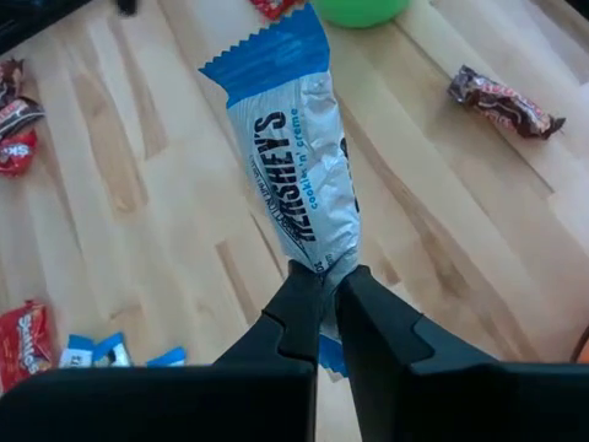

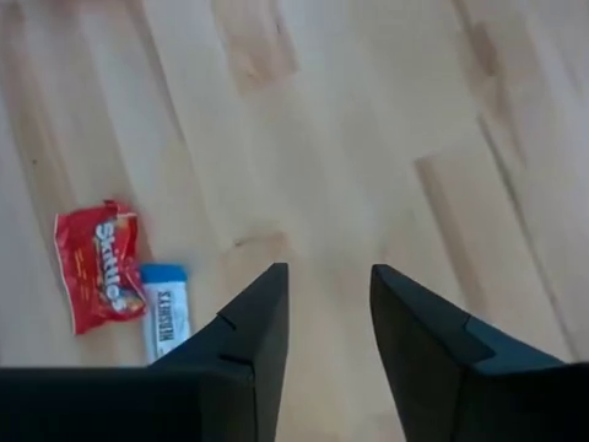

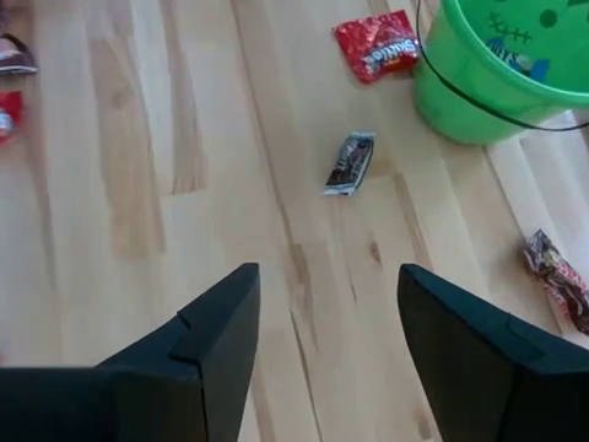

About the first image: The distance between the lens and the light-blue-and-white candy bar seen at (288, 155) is 8.9 cm.
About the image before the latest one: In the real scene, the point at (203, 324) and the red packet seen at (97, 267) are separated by 7.7 cm, point to point.
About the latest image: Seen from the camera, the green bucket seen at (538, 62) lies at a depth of 36.4 cm.
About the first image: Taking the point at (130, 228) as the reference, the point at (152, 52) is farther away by 7.3 cm.
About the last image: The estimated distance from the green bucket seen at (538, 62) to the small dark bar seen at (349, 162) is 20.4 cm.
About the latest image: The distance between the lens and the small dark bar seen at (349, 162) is 35.1 cm.
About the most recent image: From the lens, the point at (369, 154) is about 36.5 cm away.
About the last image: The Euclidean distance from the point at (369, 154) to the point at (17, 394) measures 35.2 cm.
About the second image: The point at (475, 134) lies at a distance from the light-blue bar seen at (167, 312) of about 21.4 cm.
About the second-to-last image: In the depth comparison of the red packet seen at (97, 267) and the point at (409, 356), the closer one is the point at (409, 356).
